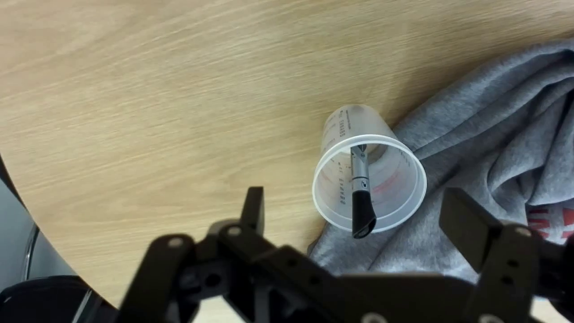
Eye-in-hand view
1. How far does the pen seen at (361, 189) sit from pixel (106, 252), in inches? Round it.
My estimate is 15 in.
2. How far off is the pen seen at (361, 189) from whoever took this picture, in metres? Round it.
Its depth is about 0.29 m.
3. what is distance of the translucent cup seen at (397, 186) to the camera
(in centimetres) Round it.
Its depth is about 30 cm.
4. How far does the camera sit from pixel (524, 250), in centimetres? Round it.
Roughly 10 cm.
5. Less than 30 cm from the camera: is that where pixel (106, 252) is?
No
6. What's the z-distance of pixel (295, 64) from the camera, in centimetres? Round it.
It's 33 cm away.
